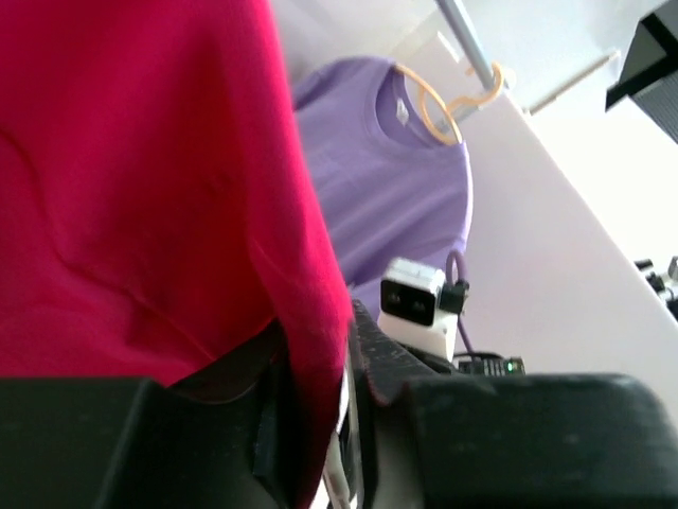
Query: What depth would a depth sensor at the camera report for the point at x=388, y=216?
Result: ~24.3 inches
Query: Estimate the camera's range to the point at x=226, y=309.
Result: ~6.9 inches
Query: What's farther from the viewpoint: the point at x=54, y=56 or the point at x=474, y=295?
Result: the point at x=474, y=295
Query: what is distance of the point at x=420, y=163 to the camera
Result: ~23.9 inches
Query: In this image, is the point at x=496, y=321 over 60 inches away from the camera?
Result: nope
